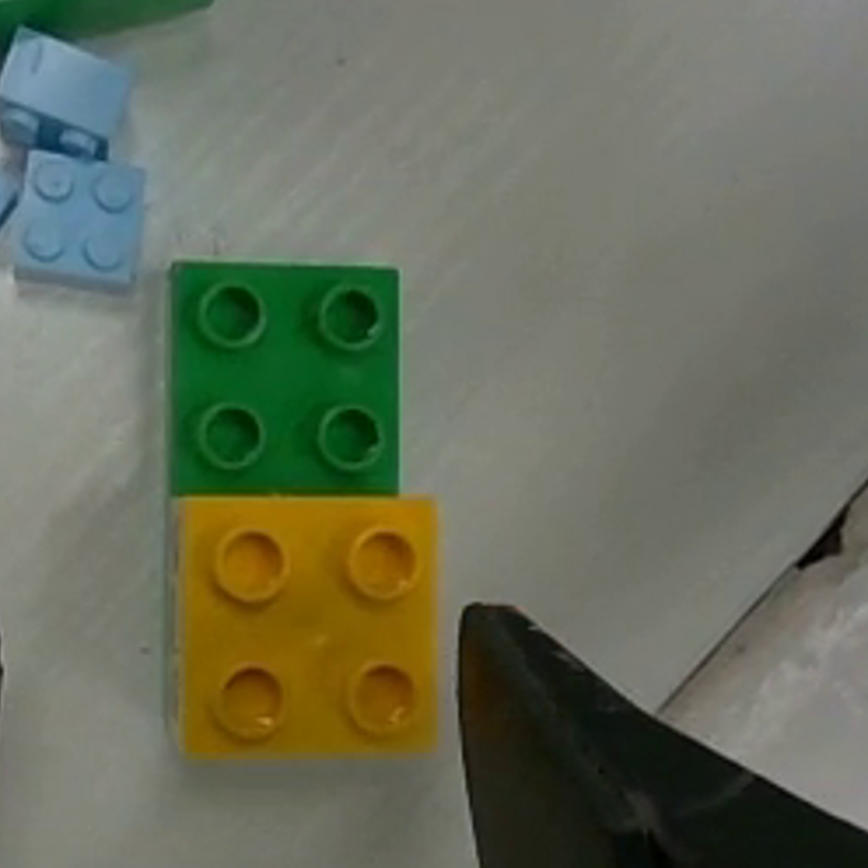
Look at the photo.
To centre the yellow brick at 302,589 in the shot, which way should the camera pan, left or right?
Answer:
Left.
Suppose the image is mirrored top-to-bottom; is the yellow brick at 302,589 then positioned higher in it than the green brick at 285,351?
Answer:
Yes.
